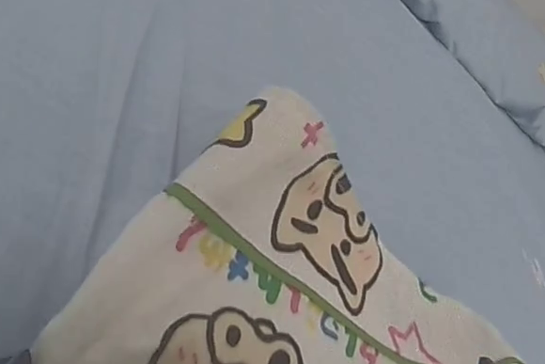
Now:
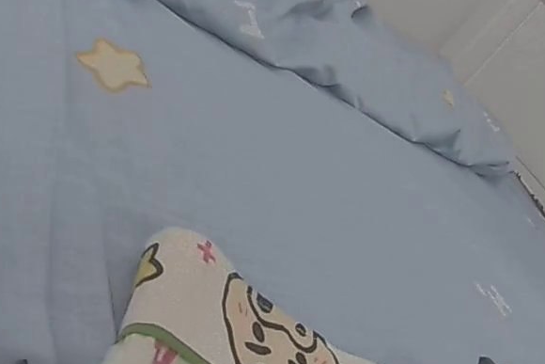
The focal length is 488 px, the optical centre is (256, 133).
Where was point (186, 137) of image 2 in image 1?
[285, 20]
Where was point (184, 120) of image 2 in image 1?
[286, 5]
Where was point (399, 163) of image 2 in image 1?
[478, 116]
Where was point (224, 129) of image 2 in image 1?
[321, 25]
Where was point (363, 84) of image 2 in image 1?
[462, 30]
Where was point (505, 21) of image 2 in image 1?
out of view
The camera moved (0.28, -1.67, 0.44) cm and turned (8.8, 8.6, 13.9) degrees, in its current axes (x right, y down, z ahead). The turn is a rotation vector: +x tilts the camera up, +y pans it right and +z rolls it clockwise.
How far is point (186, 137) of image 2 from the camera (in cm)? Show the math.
In image 1: (285, 20)
Lens distortion: small
Corrected for the turn = (285, 20) rotated by (-8.8, -8.6, -13.9) degrees = (194, 101)
Disparity in y = 101 - 137 = -36 px
Pixels from centre = 101 - 133 = -32 px
Depth = (focal length * move down - pixels from centre * move ahead) / disparity = (488 * (-1.67) - (-32) * 0.44) / (-36) = (-814.96 - (-14.08)) / (-36) = -800.88 / (-36) = 22.2 cm
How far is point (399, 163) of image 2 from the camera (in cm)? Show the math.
In image 1: (478, 116)
Lens distortion: too large to triangulate
Estimated depth ~ 43.0 cm
